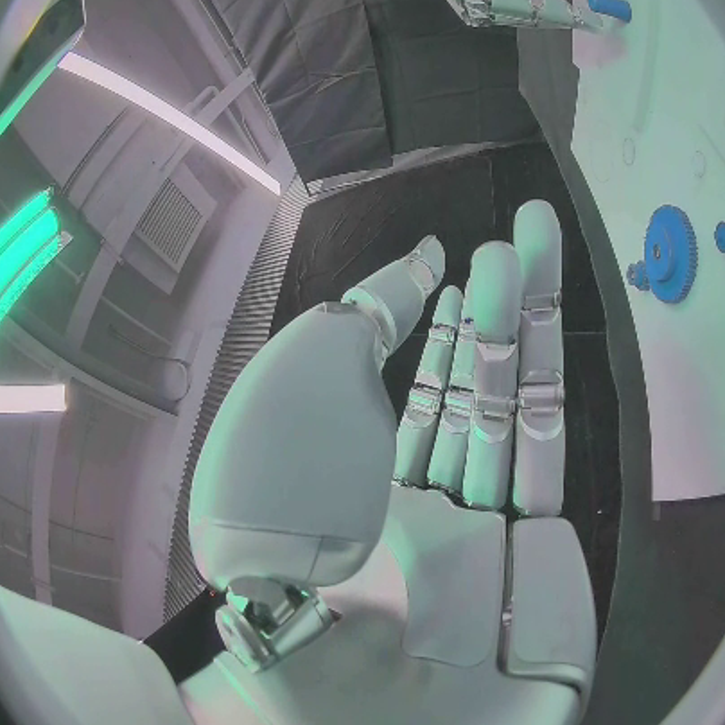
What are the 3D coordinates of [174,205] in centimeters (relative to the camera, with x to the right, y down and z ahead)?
(-140.3, -89.6, 136.6)

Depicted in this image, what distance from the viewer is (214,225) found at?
5.696ft

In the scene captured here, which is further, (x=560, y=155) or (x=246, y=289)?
(x=246, y=289)

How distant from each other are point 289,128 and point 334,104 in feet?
0.874

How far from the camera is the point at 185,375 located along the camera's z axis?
56.22 inches

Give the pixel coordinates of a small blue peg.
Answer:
[609,6]

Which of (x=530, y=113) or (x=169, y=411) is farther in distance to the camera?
(x=169, y=411)

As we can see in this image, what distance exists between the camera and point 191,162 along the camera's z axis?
1.410 meters

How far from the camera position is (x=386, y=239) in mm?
981

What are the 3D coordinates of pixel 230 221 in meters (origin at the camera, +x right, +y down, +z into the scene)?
(-1.152, -0.952, 1.812)

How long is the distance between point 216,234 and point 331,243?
4.235ft

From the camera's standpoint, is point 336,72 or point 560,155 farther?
point 336,72

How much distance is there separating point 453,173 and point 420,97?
1.032 feet

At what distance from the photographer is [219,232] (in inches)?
68.90

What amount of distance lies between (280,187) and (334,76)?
1.158 meters

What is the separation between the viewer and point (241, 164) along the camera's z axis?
1.387 metres

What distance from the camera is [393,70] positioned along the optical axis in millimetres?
718

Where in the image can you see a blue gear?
[670,246]

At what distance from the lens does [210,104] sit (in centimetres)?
120.9
